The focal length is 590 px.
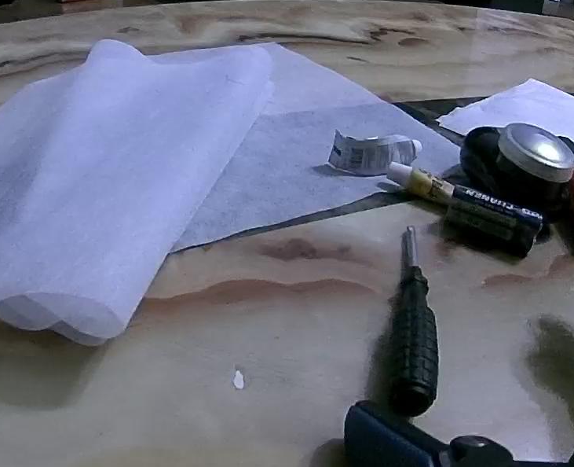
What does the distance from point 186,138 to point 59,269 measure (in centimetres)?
8.8

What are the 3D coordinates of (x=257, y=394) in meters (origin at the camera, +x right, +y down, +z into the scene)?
(-0.008, 0.047, 0.166)

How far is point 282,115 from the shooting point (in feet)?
1.086

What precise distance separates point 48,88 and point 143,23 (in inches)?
7.12

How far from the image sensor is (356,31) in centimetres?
52.0

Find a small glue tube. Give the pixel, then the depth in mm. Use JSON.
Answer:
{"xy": [419, 180], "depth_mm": 268}

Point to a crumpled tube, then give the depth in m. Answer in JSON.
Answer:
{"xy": [368, 152], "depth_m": 0.278}

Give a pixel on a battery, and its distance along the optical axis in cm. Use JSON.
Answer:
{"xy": [494, 219], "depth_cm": 24.4}

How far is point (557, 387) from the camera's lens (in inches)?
7.29

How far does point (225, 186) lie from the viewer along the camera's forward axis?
10.13 inches

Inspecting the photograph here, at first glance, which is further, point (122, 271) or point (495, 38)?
point (495, 38)

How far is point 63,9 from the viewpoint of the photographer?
977 mm

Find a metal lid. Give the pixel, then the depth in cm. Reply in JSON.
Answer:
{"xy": [533, 156], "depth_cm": 24.4}

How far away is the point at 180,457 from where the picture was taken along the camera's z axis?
5.70 inches

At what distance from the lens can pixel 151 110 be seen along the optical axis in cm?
26.3

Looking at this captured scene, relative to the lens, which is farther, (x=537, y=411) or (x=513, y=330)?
(x=513, y=330)

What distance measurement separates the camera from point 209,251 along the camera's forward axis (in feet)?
0.720

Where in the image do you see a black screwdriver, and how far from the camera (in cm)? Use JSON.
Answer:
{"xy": [413, 333], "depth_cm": 17.8}

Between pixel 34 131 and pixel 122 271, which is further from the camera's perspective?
pixel 34 131

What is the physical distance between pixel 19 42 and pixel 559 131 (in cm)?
40.8

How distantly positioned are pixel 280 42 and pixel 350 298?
1.018 feet

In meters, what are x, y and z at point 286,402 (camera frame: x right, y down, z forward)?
(0.001, 0.049, 0.166)
